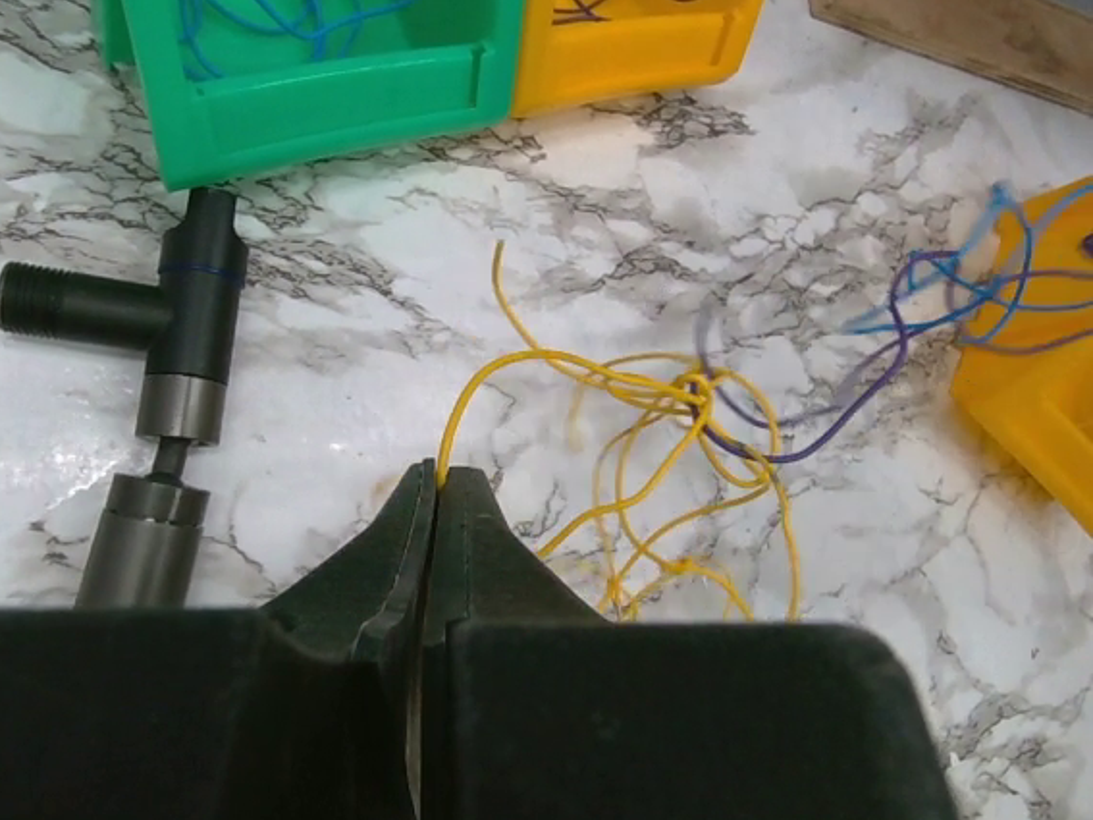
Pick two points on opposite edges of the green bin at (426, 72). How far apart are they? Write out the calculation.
Actual size ≈ 13.1 cm
Edges: (103, 54), (517, 54)
Size in pixels = 517 − 103 = 414 px
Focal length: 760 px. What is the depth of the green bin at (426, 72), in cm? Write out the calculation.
Distance from the camera = focal length × actual size / size in pixels = 760 × 13.1 / 414 = 24.0 cm
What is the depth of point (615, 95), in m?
0.29
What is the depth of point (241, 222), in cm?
25.1
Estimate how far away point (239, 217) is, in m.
0.25
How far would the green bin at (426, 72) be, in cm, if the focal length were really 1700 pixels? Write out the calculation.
Distance from the camera = focal length × actual size / size in pixels = 1700 × 13.1 / 414 = 53.8 cm
